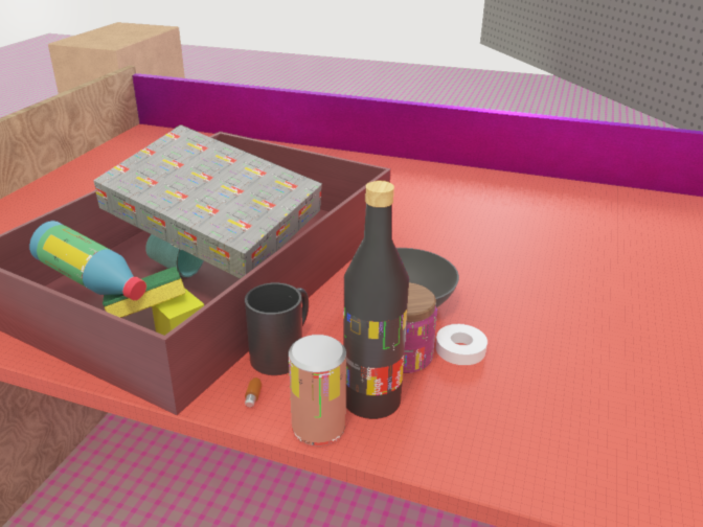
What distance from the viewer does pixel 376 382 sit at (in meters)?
0.807

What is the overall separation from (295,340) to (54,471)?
1.153m

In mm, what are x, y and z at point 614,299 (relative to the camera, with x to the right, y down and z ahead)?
(419, 58, 1082)

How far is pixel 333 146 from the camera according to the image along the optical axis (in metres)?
1.638

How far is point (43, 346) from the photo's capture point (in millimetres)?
933

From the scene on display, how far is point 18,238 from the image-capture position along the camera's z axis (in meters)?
1.015

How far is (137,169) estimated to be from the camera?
1042mm

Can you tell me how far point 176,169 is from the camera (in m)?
1.050

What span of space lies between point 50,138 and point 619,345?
4.100ft

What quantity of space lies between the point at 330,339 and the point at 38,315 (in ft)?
1.394

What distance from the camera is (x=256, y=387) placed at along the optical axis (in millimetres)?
860

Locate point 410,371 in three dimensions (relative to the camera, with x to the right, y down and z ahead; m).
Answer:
(0.080, 0.147, 0.908)

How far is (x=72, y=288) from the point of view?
1.080 meters

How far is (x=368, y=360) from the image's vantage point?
0.791 metres

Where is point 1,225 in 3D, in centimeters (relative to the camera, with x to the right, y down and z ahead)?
(-68.5, -7.5, 127.4)

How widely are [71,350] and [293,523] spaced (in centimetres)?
88.6

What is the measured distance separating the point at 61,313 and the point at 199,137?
40.1 cm
